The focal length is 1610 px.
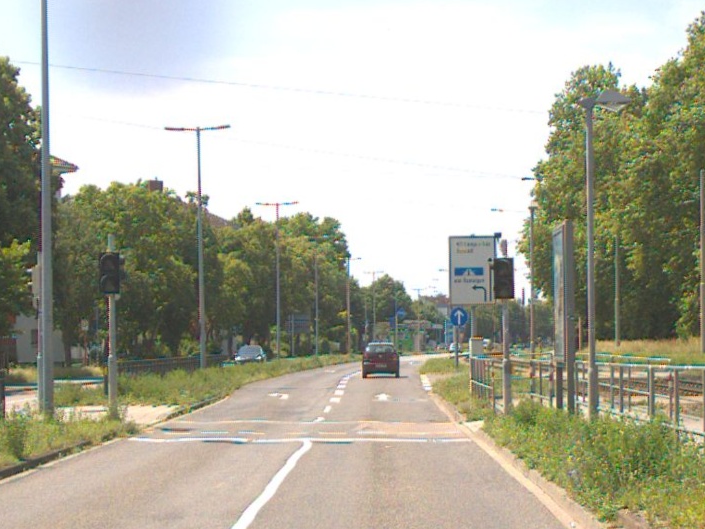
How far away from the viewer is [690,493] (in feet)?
39.4

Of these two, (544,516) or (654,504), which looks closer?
(654,504)

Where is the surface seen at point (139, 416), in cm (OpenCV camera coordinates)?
(-418, 285, 3183)

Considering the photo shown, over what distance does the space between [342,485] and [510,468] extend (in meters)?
3.02

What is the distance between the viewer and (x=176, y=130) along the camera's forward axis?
57575mm

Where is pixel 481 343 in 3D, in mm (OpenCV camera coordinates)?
(3224, 1884, 40223)

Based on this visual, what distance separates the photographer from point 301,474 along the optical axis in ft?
60.3

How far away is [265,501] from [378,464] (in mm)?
4642

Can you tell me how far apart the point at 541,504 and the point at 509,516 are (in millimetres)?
810

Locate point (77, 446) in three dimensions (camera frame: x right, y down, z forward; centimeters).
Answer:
(-382, 242, 2258)

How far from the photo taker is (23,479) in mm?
18091

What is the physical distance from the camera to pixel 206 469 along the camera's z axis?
19601 millimetres

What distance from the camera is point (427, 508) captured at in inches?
576

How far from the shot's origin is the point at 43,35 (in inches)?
1076

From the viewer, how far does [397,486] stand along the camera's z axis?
1683 centimetres

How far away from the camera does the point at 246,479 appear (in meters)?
17.8

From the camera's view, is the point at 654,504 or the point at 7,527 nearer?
the point at 654,504

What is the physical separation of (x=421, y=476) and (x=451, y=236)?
32.9 meters

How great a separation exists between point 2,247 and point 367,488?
5823cm

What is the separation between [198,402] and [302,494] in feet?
75.9
